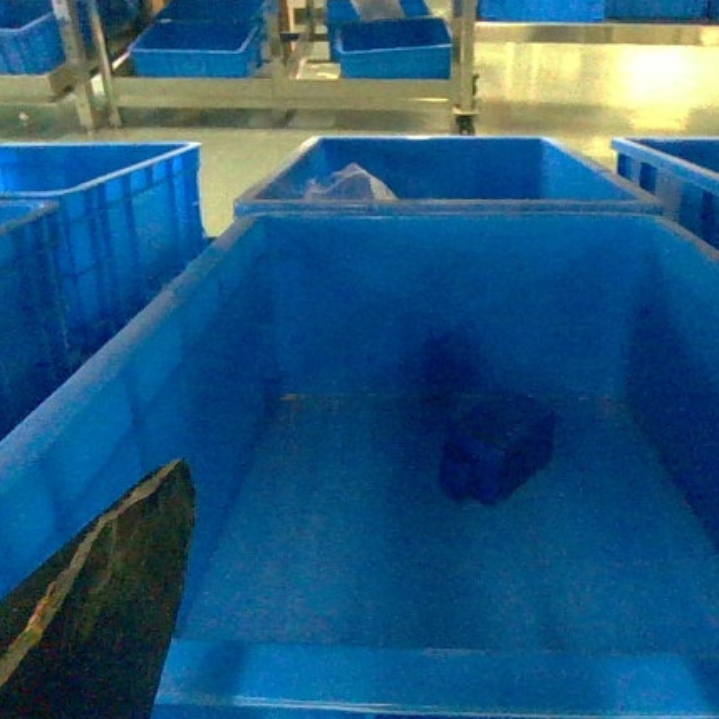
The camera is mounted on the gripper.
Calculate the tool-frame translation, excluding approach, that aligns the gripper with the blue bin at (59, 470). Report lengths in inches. left: 4.9 in and down: 3.3 in
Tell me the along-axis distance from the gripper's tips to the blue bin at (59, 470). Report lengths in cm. ~9.8 cm
